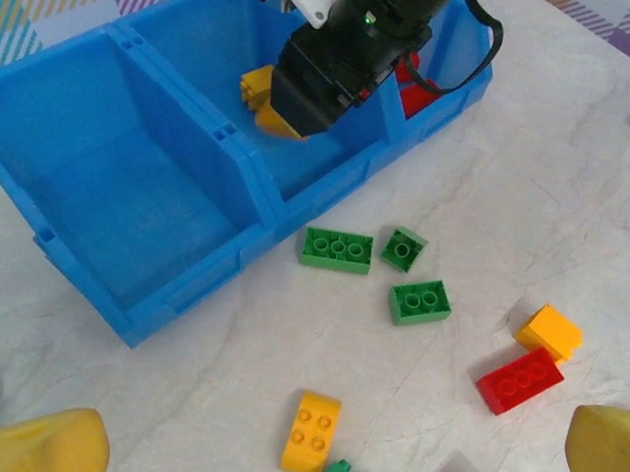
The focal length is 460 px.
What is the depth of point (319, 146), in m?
0.500
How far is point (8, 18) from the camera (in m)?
0.439
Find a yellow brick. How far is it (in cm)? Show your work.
Pixel: (310, 436)
Edge pixels: (291, 429), (331, 442)
Size in pixels = sqrt((331 - 291)^2 + (442 - 429)^2) = 42 px
Physical size ≈ 3.2 cm
Distance = focal length * physical size / size in pixels = 460 * 3.2 / 42 = 35.0 cm
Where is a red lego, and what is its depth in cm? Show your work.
Pixel: (532, 374)
Edge pixels: (485, 399), (554, 363)
Size in pixels = sqrt((554 - 485)^2 + (399 - 363)^2) = 78 px
Physical size ≈ 6.7 cm
Distance = focal length * physical size / size in pixels = 460 * 6.7 / 78 = 39.5 cm
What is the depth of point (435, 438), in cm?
37.2
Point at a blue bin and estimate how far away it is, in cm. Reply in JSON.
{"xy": [118, 135], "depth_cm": 48.4}
